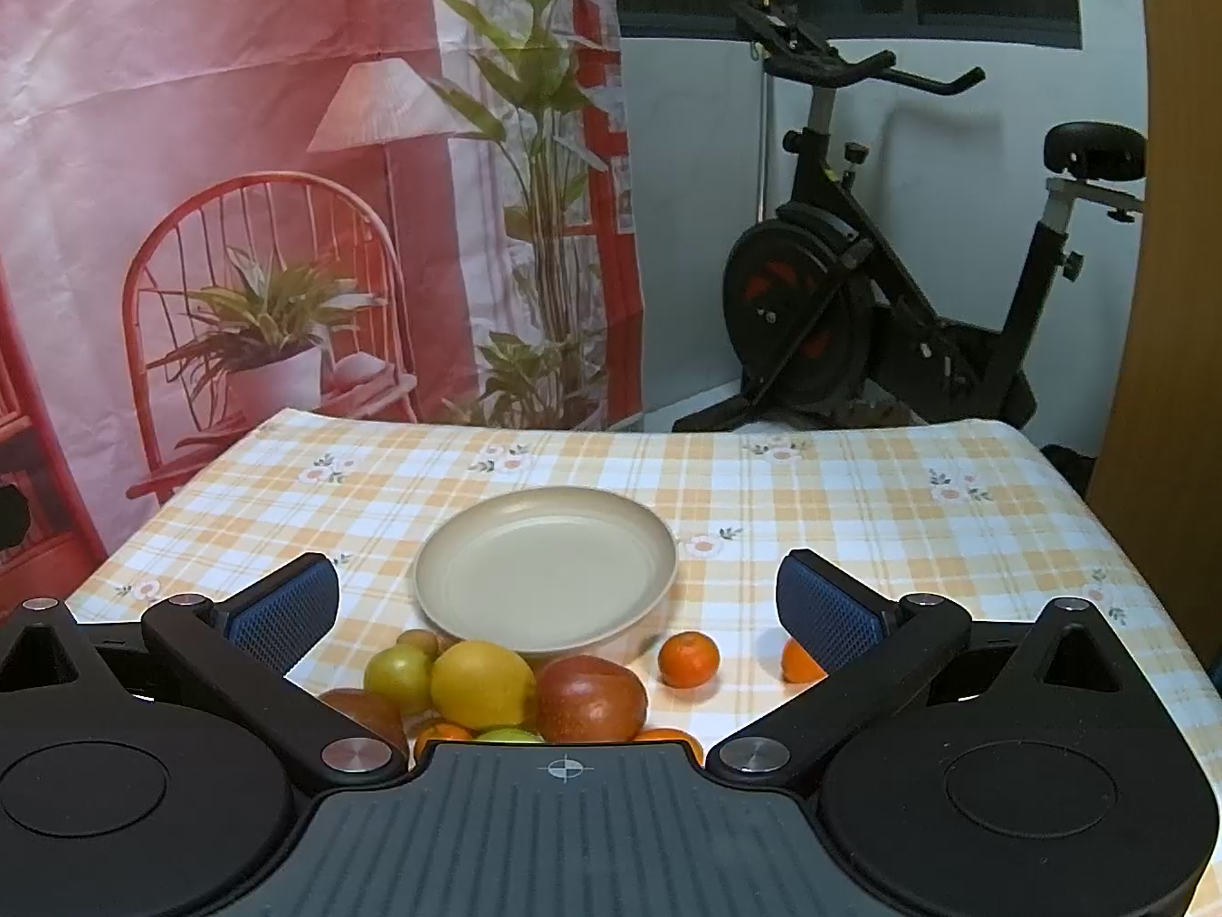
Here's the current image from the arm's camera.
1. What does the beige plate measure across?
Close to 0.195 meters.
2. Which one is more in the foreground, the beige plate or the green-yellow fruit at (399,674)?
The green-yellow fruit is nearer.
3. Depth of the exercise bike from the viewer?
1.436 meters from the camera.
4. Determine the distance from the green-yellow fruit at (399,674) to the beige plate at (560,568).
Looks like 0.172 meters.
